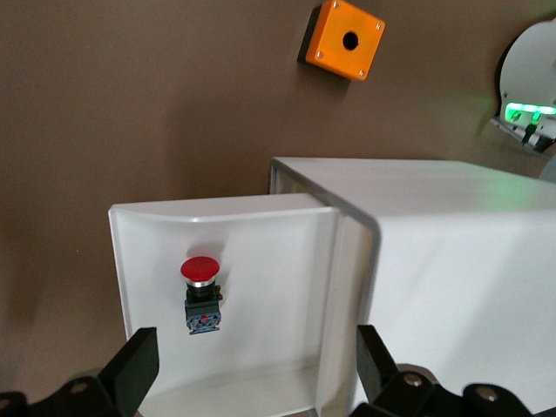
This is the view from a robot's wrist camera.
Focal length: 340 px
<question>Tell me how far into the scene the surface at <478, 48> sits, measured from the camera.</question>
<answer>54.6 centimetres</answer>
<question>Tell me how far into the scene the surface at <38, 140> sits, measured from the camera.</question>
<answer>40.8 centimetres</answer>
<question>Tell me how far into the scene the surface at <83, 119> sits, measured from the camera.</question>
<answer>41.5 centimetres</answer>
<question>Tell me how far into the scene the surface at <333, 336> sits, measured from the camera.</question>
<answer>35.2 centimetres</answer>
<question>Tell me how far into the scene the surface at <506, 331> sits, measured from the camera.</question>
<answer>33.9 centimetres</answer>
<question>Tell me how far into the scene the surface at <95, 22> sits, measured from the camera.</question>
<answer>38.3 centimetres</answer>
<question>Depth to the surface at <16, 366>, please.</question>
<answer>50.5 centimetres</answer>
